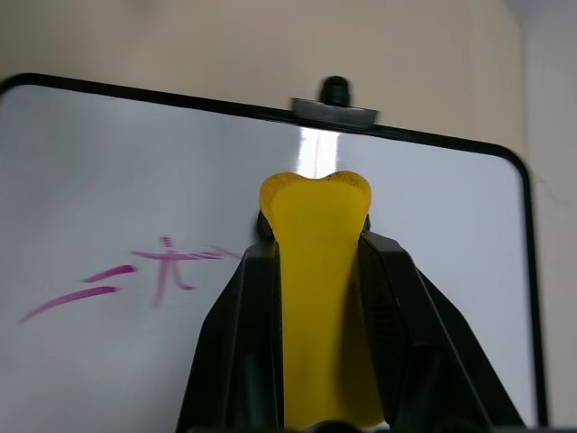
How far back from the lens is the small knob at pixel (334, 87) (inches)? 5.0
The point at (30, 135): how much farther than the yellow eraser at pixel (315, 203) (inches)? 0.9
2.2 inches — is the point at (83, 276) closer than that to the camera? No.
What's the length of the vector from the small knob at pixel (334, 87) to the yellow eraser at pixel (315, 203) (inches)? 2.2
Which one is less deep in the scene, the point at (41, 357) or the point at (476, 191)? point at (41, 357)
